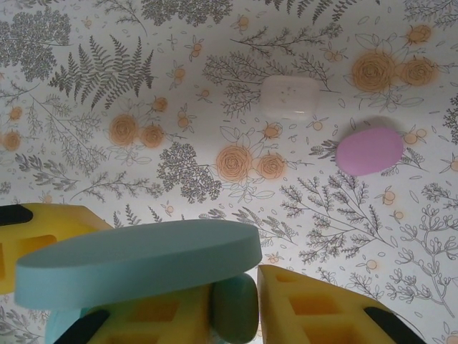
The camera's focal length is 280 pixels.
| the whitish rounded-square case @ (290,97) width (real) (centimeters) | 5.8 |
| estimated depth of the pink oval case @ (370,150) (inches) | 10.2 |
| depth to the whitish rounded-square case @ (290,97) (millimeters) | 283 |
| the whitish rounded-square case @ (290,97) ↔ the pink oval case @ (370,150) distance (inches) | 3.6 |
